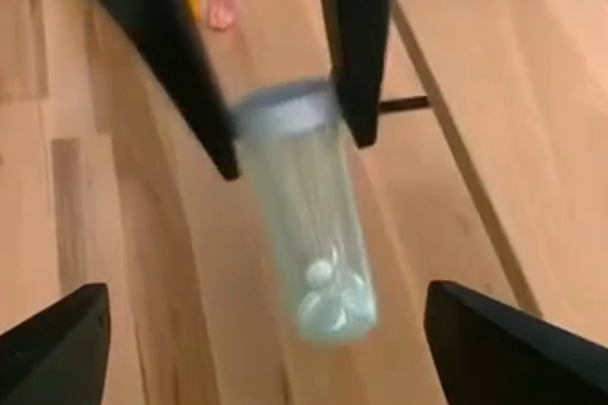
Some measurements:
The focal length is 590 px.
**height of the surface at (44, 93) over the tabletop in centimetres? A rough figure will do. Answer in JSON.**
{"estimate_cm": 0}

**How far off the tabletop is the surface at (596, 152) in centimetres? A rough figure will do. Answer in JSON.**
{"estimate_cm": 15}

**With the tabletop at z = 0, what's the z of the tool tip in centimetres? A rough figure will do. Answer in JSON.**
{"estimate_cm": 25}

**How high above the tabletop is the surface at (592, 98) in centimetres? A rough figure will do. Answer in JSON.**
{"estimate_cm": 15}

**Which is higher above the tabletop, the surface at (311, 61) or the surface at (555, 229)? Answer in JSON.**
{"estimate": "surface at (555, 229)"}

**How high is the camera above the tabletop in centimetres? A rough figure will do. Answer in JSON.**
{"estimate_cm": 36}

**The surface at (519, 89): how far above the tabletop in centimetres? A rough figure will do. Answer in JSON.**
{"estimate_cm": 15}

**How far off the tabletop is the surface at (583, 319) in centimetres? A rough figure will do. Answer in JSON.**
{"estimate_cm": 15}

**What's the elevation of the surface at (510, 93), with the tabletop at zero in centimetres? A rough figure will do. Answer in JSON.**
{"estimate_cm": 15}

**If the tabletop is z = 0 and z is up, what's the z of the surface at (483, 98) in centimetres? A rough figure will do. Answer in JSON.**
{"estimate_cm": 15}

